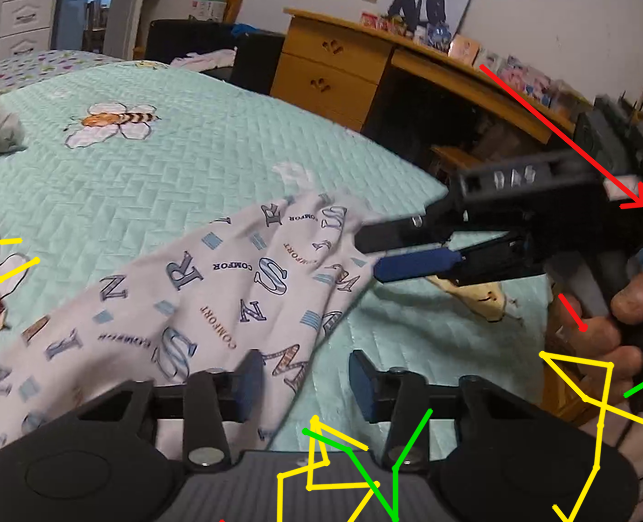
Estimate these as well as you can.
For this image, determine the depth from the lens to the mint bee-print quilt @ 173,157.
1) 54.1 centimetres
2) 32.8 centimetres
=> 2) 32.8 centimetres
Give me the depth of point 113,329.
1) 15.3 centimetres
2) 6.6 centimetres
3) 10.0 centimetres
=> 1) 15.3 centimetres
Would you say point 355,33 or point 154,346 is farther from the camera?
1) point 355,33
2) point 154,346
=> 1) point 355,33
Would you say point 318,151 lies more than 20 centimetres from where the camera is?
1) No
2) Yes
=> 2) Yes
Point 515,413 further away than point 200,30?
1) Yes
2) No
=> 2) No
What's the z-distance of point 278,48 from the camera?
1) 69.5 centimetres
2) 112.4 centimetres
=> 2) 112.4 centimetres
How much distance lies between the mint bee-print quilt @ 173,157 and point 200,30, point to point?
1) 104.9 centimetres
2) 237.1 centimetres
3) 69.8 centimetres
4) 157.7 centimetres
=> 4) 157.7 centimetres
